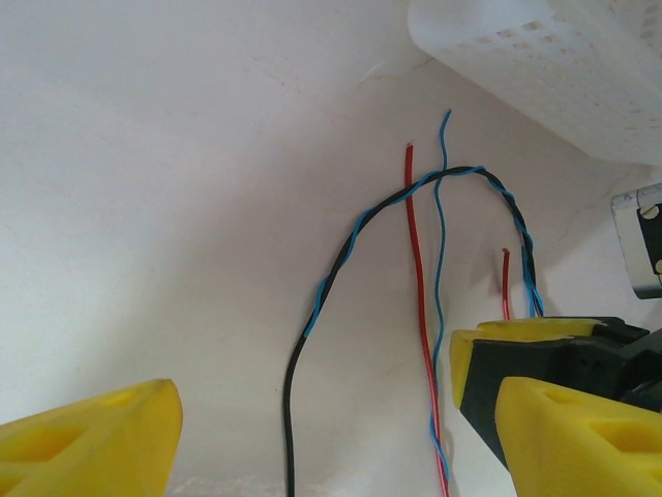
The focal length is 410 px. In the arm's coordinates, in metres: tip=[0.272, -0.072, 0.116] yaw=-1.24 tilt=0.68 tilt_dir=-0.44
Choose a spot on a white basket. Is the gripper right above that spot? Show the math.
White basket: pixel (575, 62)
Going straight down, the gripper lands at: (227, 331)
Offset right in the picture: about 0.115 m
Offset up in the picture: about 0.108 m
Picture right, in the arm's axes = (cos(yaw), sin(yaw)) = (cos(-1.24), sin(-1.24)) = (0.325, -0.946)
Picture up, in the arm's axes = (-sin(yaw), cos(yaw)) = (0.946, 0.325)
Move = offset right * picture right + offset up * picture up = 0.115 * (0.325, -0.946) + 0.108 * (0.946, 0.325) = (0.140, -0.074) m
New position = tip + move = (0.272, -0.072) + (0.140, -0.074) = (0.412, -0.146) m
Length of the move = sqrt(0.140^2 + (-0.074)^2) = 0.158 m
Lined up (within 0.02 m)? 0.158 >= 0.02, so no
